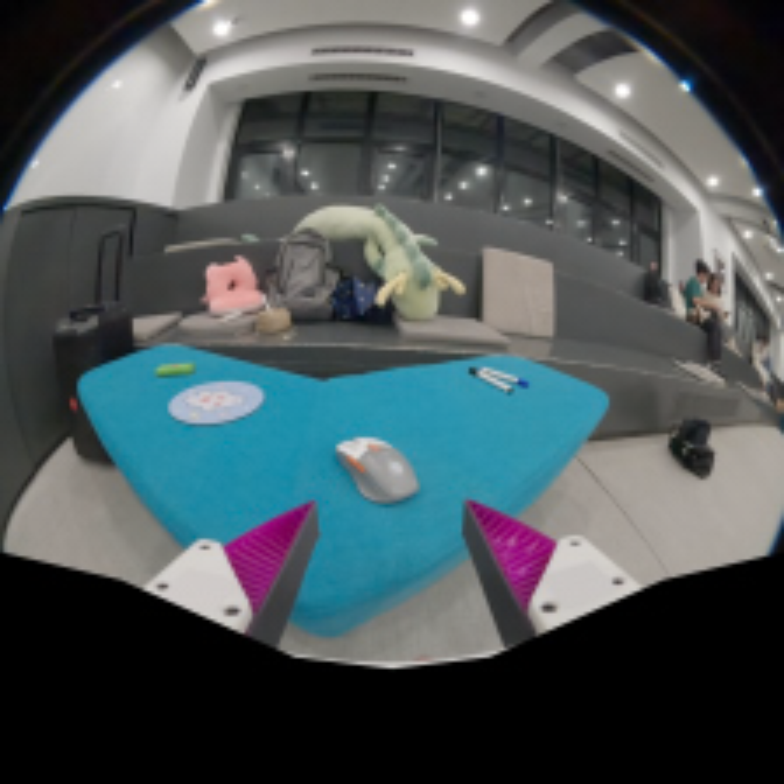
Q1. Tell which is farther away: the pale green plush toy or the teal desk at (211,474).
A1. The pale green plush toy is deeper.

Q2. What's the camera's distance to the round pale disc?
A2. Somewhere near 510 millimeters.

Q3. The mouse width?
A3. 66 millimeters or so.

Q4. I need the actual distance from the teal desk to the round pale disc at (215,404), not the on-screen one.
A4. About 220 millimeters.

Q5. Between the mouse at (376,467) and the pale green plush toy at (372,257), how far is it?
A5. I get 1283 millimeters.

